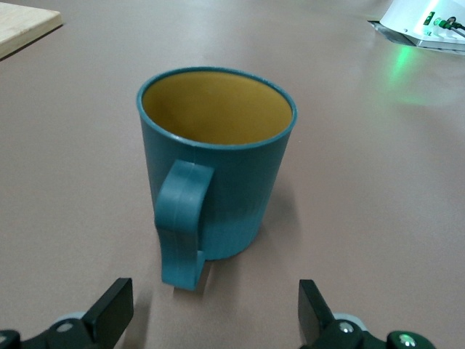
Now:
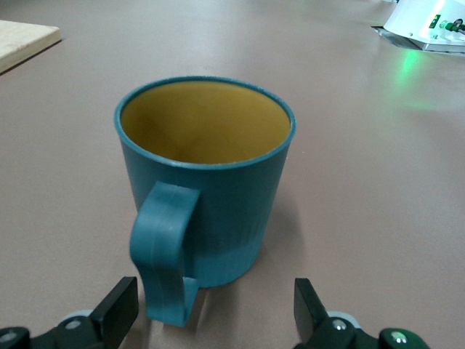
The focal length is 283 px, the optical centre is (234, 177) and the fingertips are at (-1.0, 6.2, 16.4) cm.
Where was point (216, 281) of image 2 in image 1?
[220, 254]
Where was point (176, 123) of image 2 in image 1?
[187, 110]
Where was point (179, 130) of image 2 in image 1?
[189, 116]
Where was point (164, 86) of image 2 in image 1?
[178, 75]
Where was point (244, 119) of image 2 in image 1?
[249, 107]
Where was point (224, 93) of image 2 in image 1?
[231, 83]
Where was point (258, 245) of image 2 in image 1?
[258, 224]
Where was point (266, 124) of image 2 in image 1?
[269, 112]
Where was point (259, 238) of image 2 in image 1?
[259, 218]
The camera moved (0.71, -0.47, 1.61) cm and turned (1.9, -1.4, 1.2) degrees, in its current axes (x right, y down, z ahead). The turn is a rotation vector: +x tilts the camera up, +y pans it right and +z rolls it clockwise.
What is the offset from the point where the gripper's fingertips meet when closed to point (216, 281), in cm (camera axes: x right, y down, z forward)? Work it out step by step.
In image 1: (220, 254)
Lens distortion: small
Corrected for the turn = (220, 254) rotated by (-1.9, 1.4, -1.2) degrees = (229, 264)
Shift in y = 264 - 281 = -17 px
Pixels from centre = 264 - 177 = 87 px
Depth = (focal length * move down - pixels from centre * move ahead) / shift = (283 * (-0.47) - 87 * 1.61) / (-17) = (-133.01 - 140.07) / (-17) = -273.08 / (-17) = 16.1 cm
Right of the camera = (x - centre x) * depth / focal length = (216 - 234) * 16.1 / 283 = -1.0 cm
Down from the camera = (y - centre y) * depth / focal length = (281 - 177) * 16.1 / 283 = 5.9 cm
From the fingertips = (right, down, depth) - fingertips = (-1.0, 5.9, 16.1) - (-1.0, 6.2, 16.4) = (0.0, -0.3, -0.3) cm
If I closed now, would that point be between the fingertips? yes
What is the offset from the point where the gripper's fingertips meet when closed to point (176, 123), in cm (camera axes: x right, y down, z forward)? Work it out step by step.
In image 1: (187, 110)
Lens distortion: small
Corrected for the turn = (187, 110) rotated by (-1.9, 1.4, -1.2) degrees = (193, 121)
Shift in x = 193 - 176 = 17 px
Pixels from centre = 193 - 234 = -41 px
Depth = (focal length * move right - pixels from centre * move ahead) / shift = (283 * 0.71 - (-41) * 1.61) / 17 = (200.93 - (-66.01)) / 17 = 266.94 / 17 = 15.7 cm
Right of the camera = (x - centre x) * depth / focal length = (176 - 234) * 15.7 / 283 = -3.2 cm
Down from the camera = (y - centre y) * depth / focal length = (123 - 177) * 15.7 / 283 = -3.0 cm
From the fingertips = (right, down, depth) - fingertips = (-3.2, -3.0, 15.7) - (-1.0, 6.2, 16.4) = (-2.2, -9.2, -0.7) cm
If I closed now, would that point be between the fingertips? no
